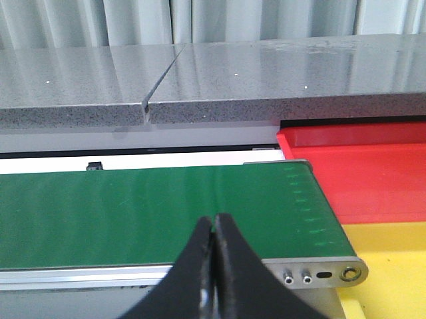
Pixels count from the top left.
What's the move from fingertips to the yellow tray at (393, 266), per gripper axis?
0.175 m right, 0.149 m down and 0.169 m forward
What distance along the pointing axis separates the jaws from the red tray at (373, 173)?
0.344 m
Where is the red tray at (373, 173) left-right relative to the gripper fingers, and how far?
0.230 m right
